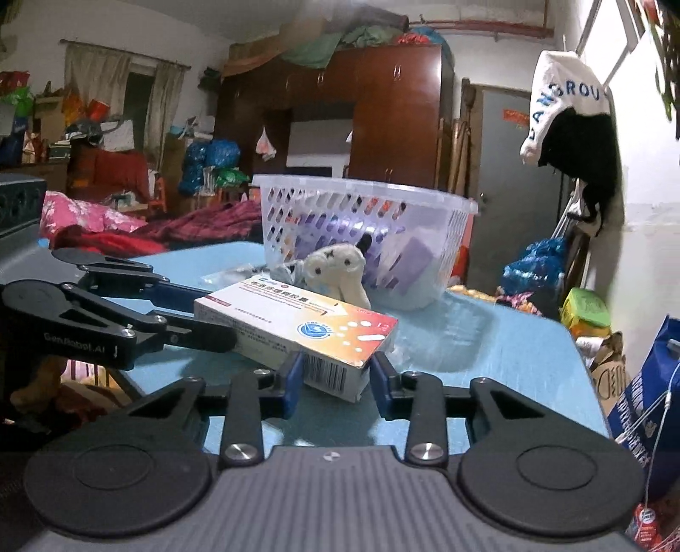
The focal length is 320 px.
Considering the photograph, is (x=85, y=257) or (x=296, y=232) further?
(x=296, y=232)

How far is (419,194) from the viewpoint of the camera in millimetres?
280

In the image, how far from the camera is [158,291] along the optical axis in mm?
196

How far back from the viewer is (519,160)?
2.203 metres

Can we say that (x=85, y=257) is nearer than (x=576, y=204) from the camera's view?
Yes

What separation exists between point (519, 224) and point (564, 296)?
124.9 centimetres

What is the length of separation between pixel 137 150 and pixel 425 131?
3.091m

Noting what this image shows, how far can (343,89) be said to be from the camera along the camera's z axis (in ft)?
8.220

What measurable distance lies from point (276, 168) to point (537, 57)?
121.97 inches

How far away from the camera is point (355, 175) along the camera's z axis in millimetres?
2638

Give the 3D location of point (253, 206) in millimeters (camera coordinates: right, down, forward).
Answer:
(-430, -405, 1590)

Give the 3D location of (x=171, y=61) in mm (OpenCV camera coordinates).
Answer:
(-2044, -2769, 2824)

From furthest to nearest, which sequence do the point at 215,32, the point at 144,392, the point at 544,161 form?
the point at 215,32, the point at 544,161, the point at 144,392

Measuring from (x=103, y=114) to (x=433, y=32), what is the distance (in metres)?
3.333

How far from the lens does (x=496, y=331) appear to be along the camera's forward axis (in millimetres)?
305

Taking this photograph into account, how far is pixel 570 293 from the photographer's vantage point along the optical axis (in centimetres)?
100.5

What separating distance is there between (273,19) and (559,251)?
3925mm

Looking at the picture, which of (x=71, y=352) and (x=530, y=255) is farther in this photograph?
(x=530, y=255)

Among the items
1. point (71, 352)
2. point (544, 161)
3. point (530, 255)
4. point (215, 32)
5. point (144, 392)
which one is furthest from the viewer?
point (215, 32)

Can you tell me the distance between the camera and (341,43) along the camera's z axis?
240.4 centimetres

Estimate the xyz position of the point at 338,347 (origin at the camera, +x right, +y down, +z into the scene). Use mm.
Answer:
(1, 30, 145)

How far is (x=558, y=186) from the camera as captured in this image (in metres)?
2.099

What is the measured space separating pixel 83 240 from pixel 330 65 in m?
2.699
